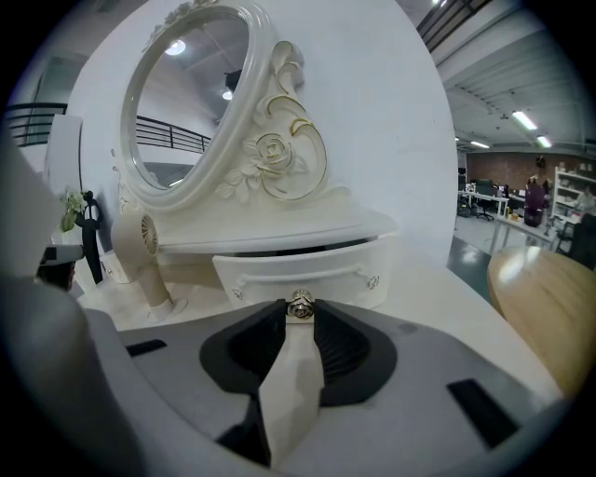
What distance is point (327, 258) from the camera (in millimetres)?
120

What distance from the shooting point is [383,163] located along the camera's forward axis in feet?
0.742

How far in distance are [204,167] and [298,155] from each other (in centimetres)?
17.4

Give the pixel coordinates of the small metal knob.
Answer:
[300,306]

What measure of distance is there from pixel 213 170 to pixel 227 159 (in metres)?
0.032

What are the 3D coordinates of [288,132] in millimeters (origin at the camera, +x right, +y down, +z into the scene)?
(-19, -166, 199)

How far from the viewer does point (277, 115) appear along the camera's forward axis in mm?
190

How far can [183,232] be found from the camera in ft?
0.915

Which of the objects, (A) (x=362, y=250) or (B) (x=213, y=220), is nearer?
(A) (x=362, y=250)

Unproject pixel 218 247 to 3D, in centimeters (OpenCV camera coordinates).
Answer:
(-8.3, 1.2, 13.1)

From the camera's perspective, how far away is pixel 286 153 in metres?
0.206

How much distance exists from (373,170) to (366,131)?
0.074 m

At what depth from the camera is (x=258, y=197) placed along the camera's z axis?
24.1cm

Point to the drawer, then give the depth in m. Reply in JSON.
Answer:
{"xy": [279, 278], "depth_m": 0.122}

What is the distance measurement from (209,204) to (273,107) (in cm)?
21.4

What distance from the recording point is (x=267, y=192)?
23.6 cm

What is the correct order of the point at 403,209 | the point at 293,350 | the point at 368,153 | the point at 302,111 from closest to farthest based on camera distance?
1. the point at 293,350
2. the point at 302,111
3. the point at 368,153
4. the point at 403,209

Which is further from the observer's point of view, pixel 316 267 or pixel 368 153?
pixel 368 153

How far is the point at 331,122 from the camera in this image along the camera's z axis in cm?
20.4
